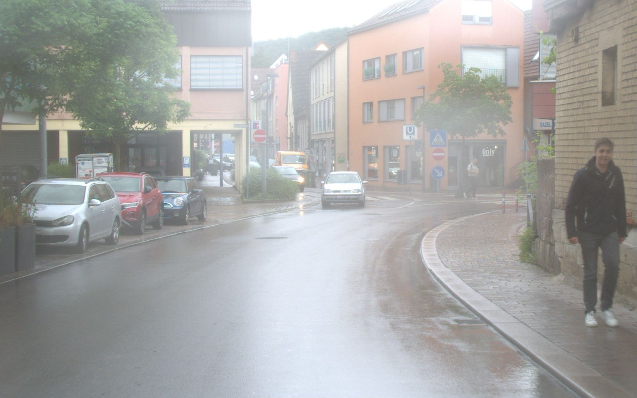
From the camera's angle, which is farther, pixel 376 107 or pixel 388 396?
pixel 376 107

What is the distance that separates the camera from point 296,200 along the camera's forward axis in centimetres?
4998

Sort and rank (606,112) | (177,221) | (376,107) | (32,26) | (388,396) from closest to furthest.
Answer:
1. (388,396)
2. (606,112)
3. (32,26)
4. (177,221)
5. (376,107)

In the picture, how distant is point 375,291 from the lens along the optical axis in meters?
15.3

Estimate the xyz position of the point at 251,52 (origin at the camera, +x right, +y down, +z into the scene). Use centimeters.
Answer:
(-293, -645, 5176)

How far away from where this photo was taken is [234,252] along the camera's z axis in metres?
22.3

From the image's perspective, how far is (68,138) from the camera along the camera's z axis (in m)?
55.0

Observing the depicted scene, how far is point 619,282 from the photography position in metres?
10.8

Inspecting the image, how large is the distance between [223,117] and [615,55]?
1547 inches

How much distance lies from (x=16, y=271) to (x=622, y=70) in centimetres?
1011

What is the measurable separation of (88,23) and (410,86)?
54.3 meters

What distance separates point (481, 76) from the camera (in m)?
53.4

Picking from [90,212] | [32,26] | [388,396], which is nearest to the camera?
[388,396]

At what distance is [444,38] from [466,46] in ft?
4.67

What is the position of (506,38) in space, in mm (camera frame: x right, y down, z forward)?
(11120, -9123, 66655)

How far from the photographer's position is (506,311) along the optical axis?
1240 cm

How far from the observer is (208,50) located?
5155cm

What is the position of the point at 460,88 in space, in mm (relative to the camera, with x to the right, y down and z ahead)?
(6995, -5109, 54927)

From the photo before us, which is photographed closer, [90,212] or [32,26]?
[32,26]

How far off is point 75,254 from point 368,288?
8.83m

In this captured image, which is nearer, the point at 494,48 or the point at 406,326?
the point at 406,326

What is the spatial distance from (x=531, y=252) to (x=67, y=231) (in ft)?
29.1

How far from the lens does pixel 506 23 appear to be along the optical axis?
66.6m
